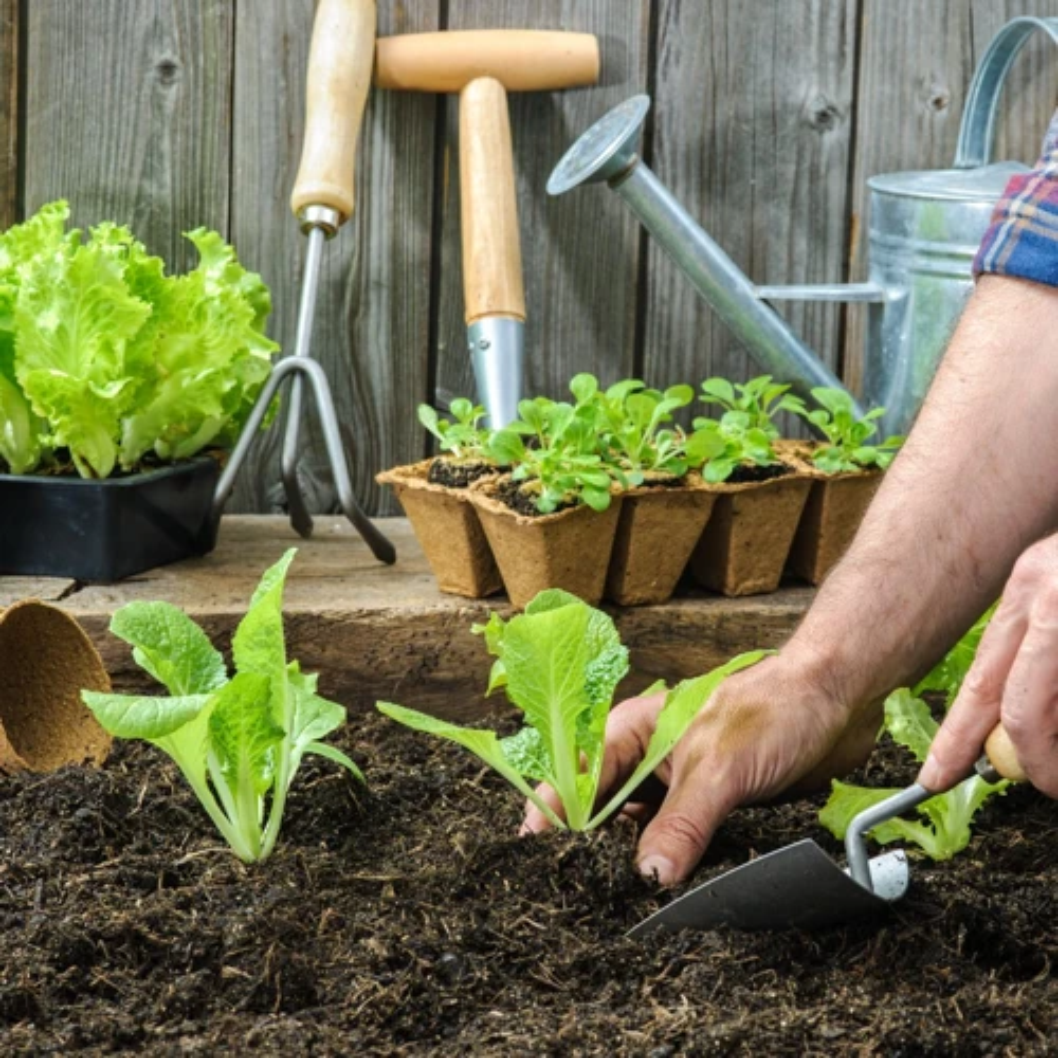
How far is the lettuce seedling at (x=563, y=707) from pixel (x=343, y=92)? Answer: Straight line: 0.53m.
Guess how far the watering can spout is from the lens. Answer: Roughly 1.54m from the viewpoint.
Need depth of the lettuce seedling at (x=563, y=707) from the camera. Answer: Around 1.15m.
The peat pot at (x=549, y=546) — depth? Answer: Its depth is about 1.35m.
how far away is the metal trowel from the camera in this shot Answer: 1.06m, roughly.
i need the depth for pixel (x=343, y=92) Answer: I'd say 1.53m.
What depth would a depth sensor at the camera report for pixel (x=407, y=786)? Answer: Around 1.25m.
